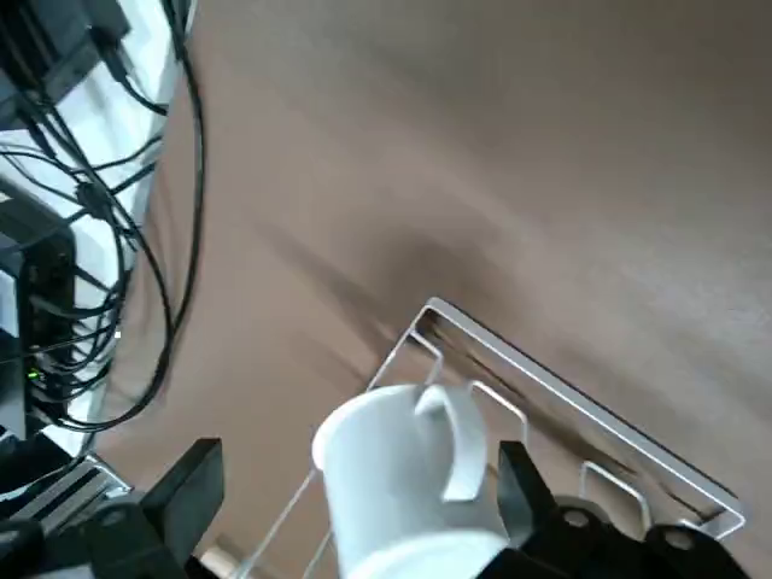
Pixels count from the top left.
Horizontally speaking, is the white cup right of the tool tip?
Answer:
Yes
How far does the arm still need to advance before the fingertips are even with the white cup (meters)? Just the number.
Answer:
0.020
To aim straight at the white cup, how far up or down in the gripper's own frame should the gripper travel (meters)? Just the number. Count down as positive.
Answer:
0.011
